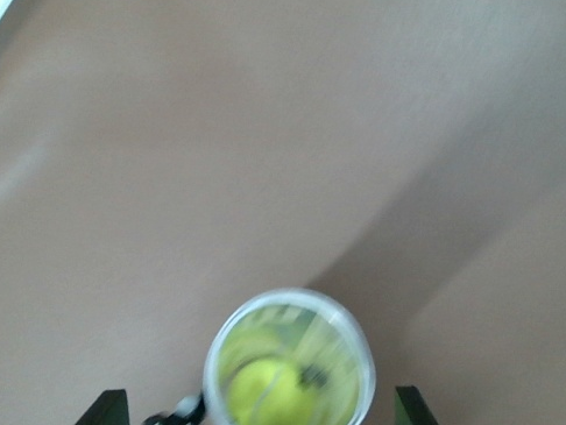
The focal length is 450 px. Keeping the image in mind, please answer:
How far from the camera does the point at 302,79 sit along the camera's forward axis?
373mm

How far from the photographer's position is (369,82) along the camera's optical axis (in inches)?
14.33

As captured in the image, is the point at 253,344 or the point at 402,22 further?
the point at 402,22

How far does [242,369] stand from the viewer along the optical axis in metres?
0.220

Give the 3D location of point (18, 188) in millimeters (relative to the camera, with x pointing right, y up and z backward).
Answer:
(-240, 22, -412)

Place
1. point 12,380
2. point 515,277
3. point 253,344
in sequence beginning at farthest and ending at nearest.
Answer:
point 12,380
point 515,277
point 253,344

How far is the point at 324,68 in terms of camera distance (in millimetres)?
369

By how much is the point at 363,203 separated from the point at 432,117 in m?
0.087

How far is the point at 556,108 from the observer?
34.1 cm

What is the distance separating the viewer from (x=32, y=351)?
0.421 meters

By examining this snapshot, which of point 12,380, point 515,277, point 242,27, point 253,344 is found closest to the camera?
point 253,344

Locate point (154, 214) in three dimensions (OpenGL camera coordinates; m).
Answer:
(-0.113, -0.002, -0.398)

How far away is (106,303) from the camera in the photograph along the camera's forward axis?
40.7cm

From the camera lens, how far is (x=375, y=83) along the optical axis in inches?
14.30

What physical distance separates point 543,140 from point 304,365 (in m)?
0.263

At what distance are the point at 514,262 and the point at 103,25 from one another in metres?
0.396

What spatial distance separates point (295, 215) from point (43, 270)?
239 mm

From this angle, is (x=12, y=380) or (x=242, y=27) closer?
(x=242, y=27)

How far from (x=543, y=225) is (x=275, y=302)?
244 mm

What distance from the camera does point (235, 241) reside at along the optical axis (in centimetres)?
38.9

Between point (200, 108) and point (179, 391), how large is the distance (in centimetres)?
25.1

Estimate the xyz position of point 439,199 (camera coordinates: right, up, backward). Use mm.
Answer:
(126, 10, -360)
